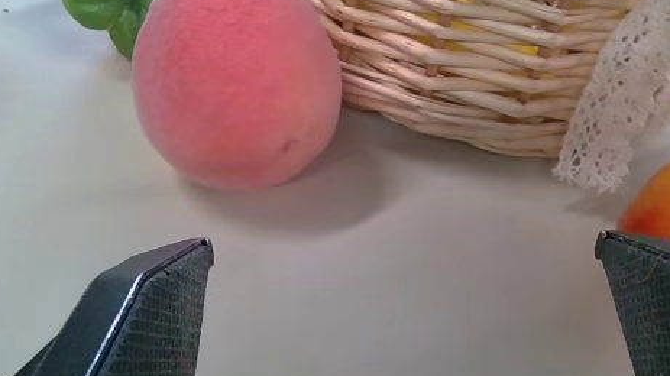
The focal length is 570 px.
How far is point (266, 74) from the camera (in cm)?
17.2
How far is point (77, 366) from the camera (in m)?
0.061
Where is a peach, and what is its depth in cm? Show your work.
Position in the image: (239, 75)
Endpoints: (134, 59), (340, 96)
Size in the image = √((340 − 134)² + (96 − 59)²) = 209 px
Physical size ≈ 6.5 cm
Depth = focal length × physical size ÷ size in the image = 570 × 6.5 ÷ 209 = 17.7 cm
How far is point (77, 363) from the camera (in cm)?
6.1
